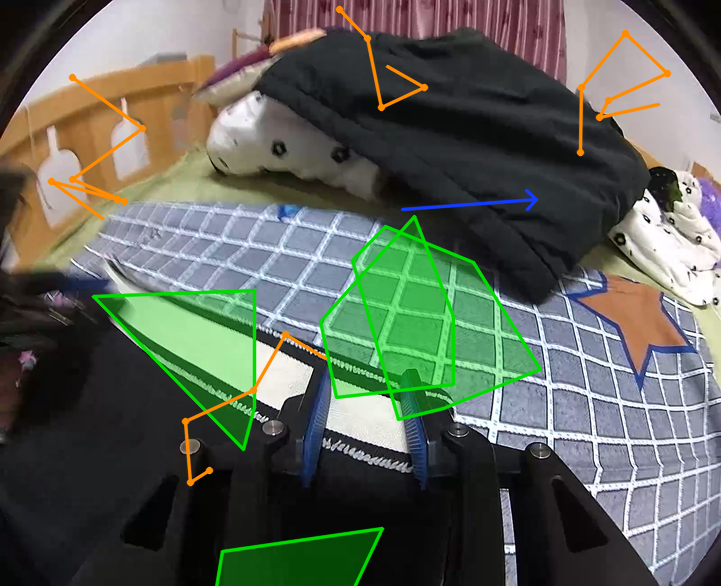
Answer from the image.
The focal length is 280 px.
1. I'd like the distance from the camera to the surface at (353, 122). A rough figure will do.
24 centimeters
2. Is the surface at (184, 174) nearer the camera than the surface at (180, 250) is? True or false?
false
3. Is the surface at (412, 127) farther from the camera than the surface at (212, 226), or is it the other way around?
the surface at (212, 226)
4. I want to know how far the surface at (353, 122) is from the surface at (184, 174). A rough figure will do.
59 centimeters
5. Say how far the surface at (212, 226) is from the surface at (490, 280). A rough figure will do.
31 centimeters
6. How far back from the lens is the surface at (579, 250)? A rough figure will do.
20 centimeters
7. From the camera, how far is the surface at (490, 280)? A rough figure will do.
24 centimeters
